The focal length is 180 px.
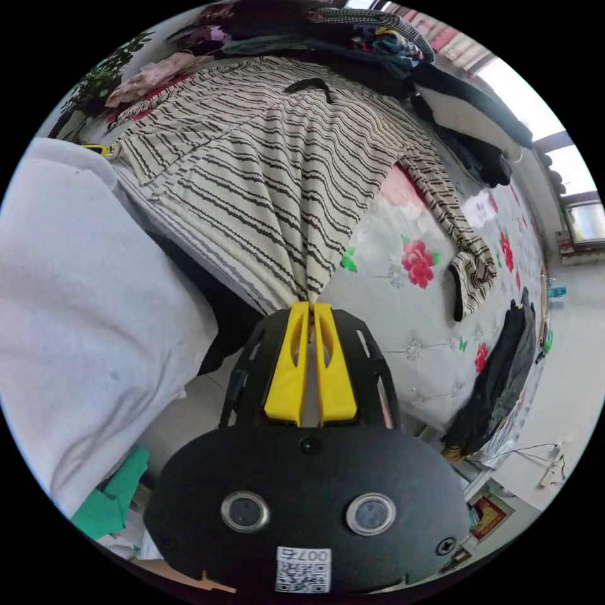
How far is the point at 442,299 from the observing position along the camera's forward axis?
0.362 metres

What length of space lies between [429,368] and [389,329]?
0.173m

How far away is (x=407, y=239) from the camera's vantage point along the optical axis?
35.1 cm

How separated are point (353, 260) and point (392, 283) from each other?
9.8cm

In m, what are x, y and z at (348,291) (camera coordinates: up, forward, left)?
(0.029, 0.319, -0.086)

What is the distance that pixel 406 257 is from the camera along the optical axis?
348 mm

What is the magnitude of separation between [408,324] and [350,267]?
0.582 ft

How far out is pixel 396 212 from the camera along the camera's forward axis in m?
0.347

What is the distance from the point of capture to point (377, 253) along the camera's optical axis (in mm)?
336

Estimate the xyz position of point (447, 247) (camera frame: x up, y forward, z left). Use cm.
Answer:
(16.3, 36.9, -39.8)

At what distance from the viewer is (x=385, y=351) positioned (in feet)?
1.080

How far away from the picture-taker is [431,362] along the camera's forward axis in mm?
354

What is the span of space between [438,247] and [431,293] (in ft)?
0.432

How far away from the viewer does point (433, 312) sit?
35.6 centimetres

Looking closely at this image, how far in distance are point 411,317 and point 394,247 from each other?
0.509 feet

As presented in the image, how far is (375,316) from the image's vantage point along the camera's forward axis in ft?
1.075

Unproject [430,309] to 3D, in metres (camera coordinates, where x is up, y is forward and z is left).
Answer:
(-0.004, 0.354, -0.305)

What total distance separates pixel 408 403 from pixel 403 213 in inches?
18.18
